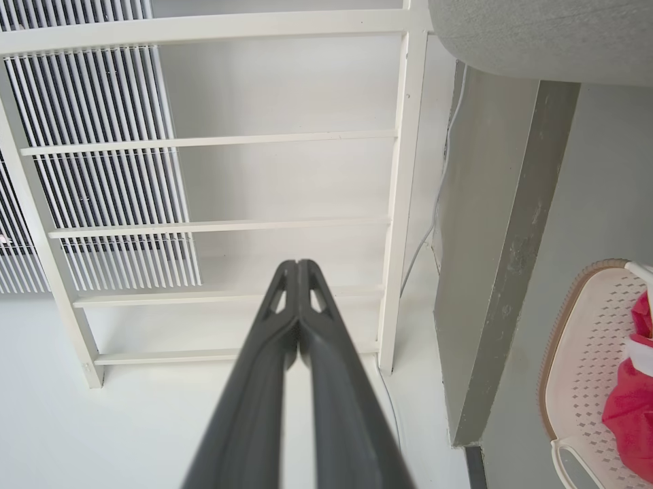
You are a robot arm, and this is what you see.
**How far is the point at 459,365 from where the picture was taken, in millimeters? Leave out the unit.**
895

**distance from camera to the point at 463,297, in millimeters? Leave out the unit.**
860

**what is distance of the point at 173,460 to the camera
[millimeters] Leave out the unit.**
870

